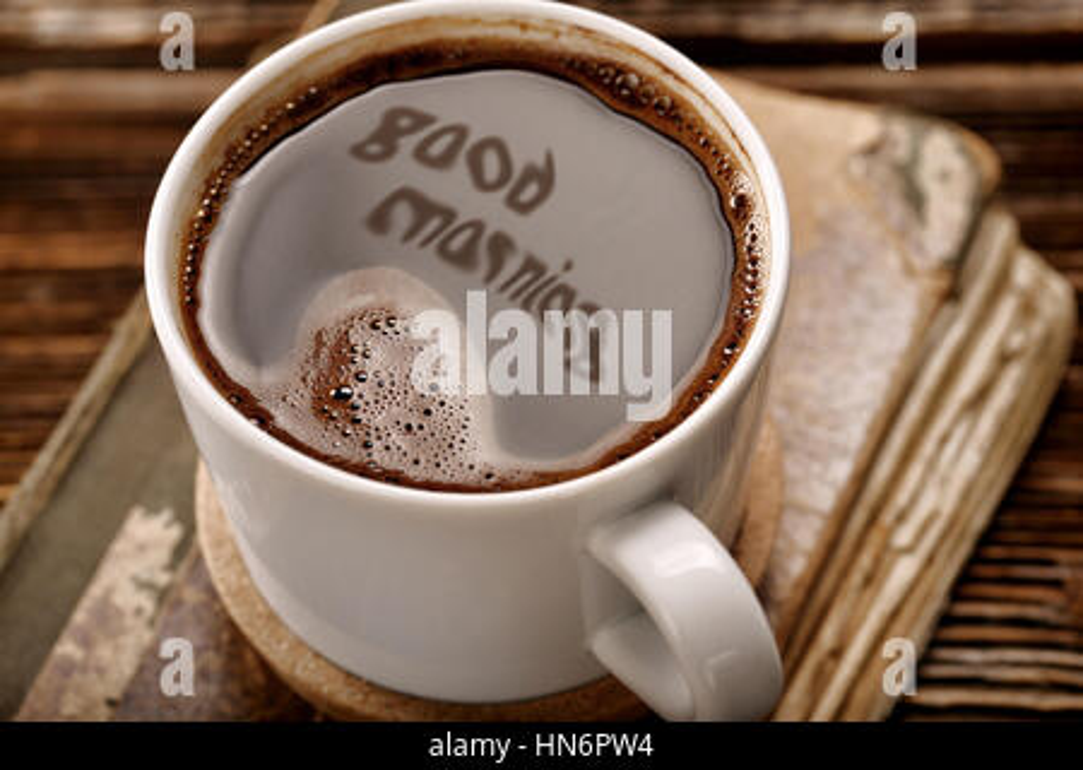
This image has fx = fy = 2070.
Q1. Would a 4 cm slot accommodate the coffee @ 470,246 widthwise? Answer yes or no.
A1. No.

Q2. Depth estimate for the coffee @ 470,246, please.
A2. 29.7 cm.

Q3. Please report the distance between the lens and the round wooden coaster @ 403,706.
A3. 30.1 cm.

Q4. How far is the coffee @ 470,246 from the mug handle @ 684,619?
A4. 6.7 cm.

